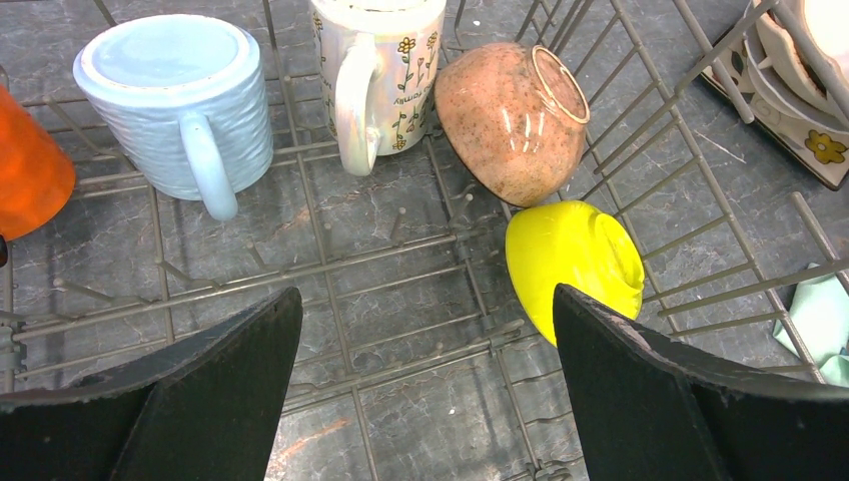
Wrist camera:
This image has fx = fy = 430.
With y measured upward from the image's bottom edge, which of the orange mug at pixel (36, 167) or the light-blue mug at pixel (169, 79) comes first when sorting by y descending?
=> the light-blue mug
To turn away from the orange mug at pixel (36, 167), should the wrist camera pan right or left?
=> right
To guide a person at the camera from the orange mug at pixel (36, 167) to the light-blue mug at pixel (169, 79), do I say go left or right?
=> right
If a waterline drawn on the image rose steadily from its bottom edge, which of the light-blue mug at pixel (169, 79) or the orange mug at pixel (36, 167) would it reach first?
=> the orange mug
